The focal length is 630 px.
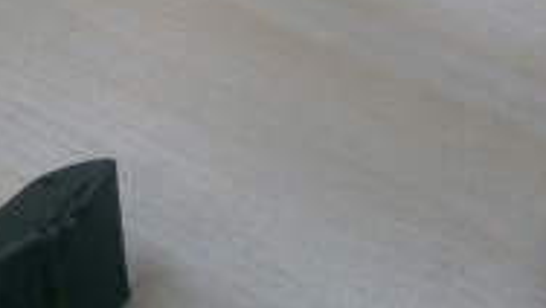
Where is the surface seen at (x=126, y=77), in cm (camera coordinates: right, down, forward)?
(-2.9, -1.5, 12.7)

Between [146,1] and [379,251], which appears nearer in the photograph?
[379,251]

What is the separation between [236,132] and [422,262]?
4.1 centimetres

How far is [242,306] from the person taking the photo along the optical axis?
0.341ft

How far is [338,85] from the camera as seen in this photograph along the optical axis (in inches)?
4.84

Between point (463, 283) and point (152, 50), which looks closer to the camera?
point (463, 283)

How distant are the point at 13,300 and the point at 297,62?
2.98 inches

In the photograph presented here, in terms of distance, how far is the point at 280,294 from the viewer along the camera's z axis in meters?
0.104

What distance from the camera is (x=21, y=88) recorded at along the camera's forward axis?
4.97 inches

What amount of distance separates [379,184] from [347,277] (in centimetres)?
1.8

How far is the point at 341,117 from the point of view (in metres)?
0.119

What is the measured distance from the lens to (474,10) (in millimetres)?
130

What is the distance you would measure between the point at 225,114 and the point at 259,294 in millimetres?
35

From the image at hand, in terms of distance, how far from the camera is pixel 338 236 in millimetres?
108

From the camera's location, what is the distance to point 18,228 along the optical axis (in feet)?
0.232

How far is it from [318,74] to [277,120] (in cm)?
1.3

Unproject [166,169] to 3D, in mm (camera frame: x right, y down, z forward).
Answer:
(-19, 3, 116)

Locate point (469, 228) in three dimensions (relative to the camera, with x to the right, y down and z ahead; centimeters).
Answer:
(3.4, 1.3, 10.8)

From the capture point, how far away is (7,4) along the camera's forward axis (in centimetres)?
13.7

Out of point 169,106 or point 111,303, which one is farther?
point 169,106

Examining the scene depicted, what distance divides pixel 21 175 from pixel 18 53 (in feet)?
0.092
